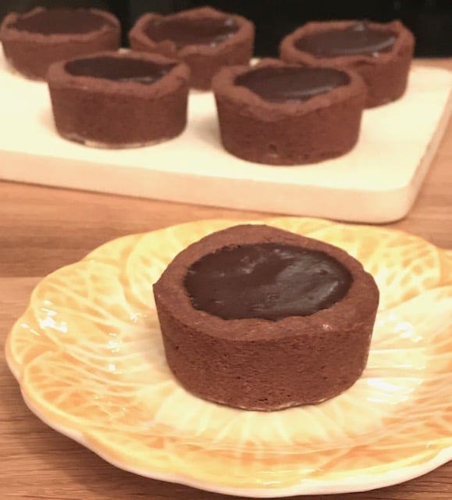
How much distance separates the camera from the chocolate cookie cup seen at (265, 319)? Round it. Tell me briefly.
Roughly 0.37 metres from the viewpoint.

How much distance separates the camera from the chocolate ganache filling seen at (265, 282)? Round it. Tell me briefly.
Roughly 0.38 metres from the viewpoint.

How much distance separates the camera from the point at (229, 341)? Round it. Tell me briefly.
Roughly 0.36 metres from the viewpoint.

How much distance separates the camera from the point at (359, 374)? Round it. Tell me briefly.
Roughly 0.39 metres from the viewpoint.

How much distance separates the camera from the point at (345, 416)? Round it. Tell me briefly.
Roughly 0.37 metres from the viewpoint.

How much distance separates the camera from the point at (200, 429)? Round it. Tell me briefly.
Roughly 0.36 metres from the viewpoint.

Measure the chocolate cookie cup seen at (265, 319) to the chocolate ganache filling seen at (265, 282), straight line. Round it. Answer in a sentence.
I'd say 0.02 metres.

